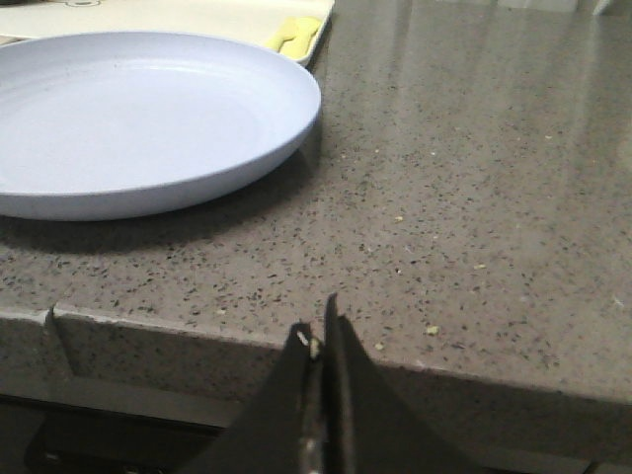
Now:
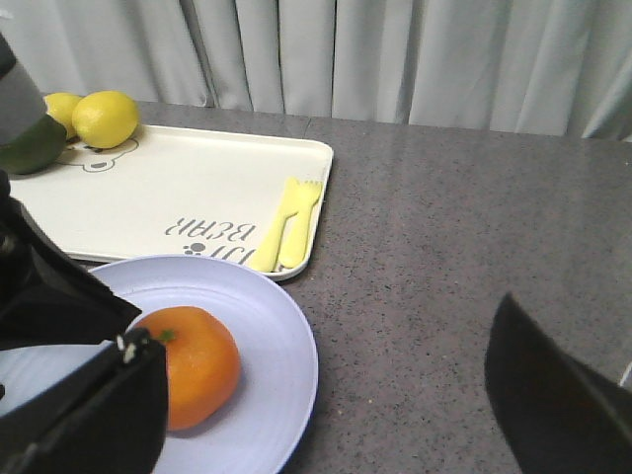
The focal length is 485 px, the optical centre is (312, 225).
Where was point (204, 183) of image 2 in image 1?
[196, 17]
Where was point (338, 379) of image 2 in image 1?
[341, 138]
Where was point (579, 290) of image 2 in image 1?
[597, 97]
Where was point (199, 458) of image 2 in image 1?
[188, 175]
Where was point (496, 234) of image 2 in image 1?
[508, 62]
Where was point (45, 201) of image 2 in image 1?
[24, 18]
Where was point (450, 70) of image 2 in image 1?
out of view
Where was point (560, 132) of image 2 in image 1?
[569, 9]
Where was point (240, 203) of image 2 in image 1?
[235, 31]
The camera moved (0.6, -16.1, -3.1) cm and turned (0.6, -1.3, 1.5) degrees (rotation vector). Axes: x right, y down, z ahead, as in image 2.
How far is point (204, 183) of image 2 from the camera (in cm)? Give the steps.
In image 1: (196, 17)
Lens distortion: small
Without the rotation = (196, 17) rotated by (-0.6, 1.3, -1.5) degrees = (203, 27)
Parallax in y = 27 - 183 = -156 px
Pixels from centre = 27 - 225 = -198 px
Depth = (focal length * move down - pixels from centre * move ahead) / parallax = (485 * (-16.1) - (-198) * (-3.1)) / (-156) = (-7808.5 - 613.8) / (-156) = -8422.3 / (-156) = 54.0 cm
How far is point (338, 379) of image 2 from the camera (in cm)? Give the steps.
In image 1: (341, 138)
Lens distortion: small
Without the rotation = (341, 138) rotated by (-0.6, 1.3, -1.5) degrees = (350, 142)
Parallax in y = 142 - 379 = -237 px
Pixels from centre = 142 - 225 = -83 px
Depth = (focal length * move down - pixels from centre * move ahead) / parallax = (485 * (-16.1) - (-83) * (-3.1)) / (-237) = (-7808.5 - 257.3) / (-237) = -8065.8 / (-237) = 34.0 cm
